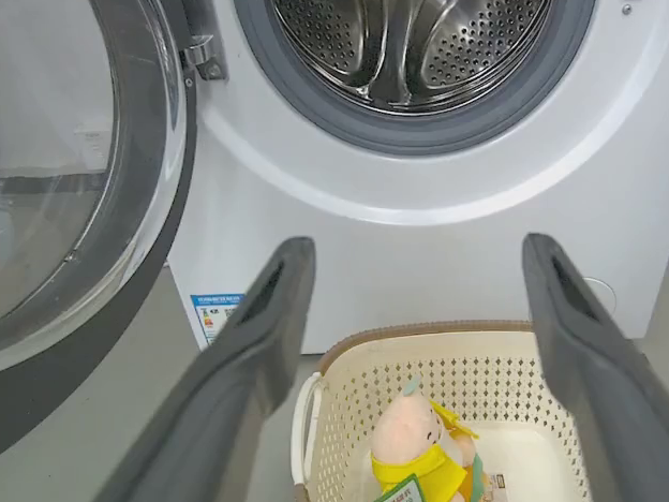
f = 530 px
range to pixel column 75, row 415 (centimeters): 75.3
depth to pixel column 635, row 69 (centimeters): 47.0
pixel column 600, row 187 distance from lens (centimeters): 53.2
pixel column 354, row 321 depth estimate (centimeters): 68.8
